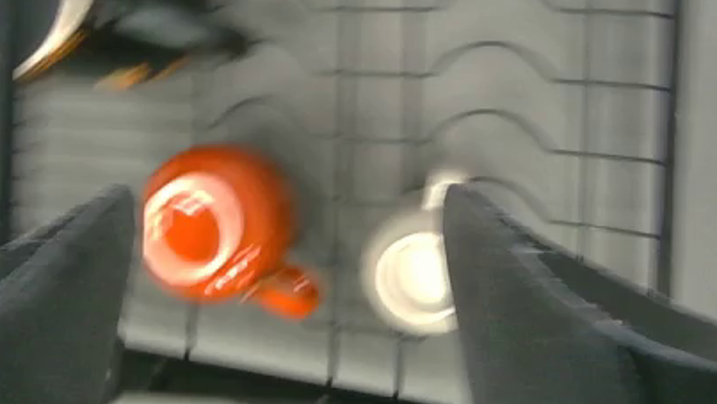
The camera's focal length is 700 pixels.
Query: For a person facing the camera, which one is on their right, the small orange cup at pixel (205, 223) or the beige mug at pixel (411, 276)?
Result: The small orange cup
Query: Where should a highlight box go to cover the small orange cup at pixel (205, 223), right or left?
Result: Left
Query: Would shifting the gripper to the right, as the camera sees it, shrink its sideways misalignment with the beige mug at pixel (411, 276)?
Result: Yes
